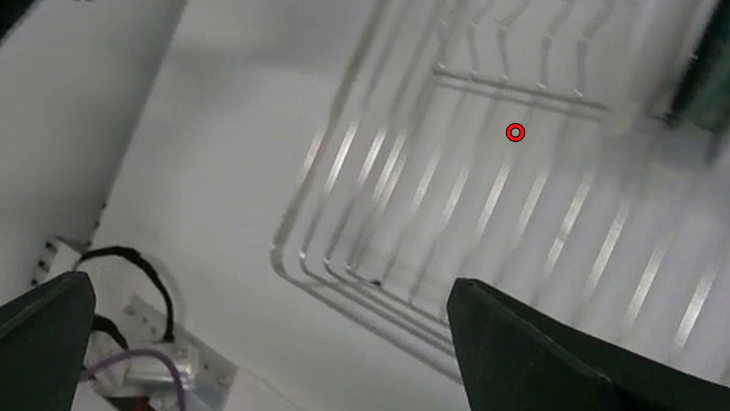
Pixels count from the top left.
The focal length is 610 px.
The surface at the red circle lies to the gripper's right.
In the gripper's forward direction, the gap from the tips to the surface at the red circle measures 283 mm.
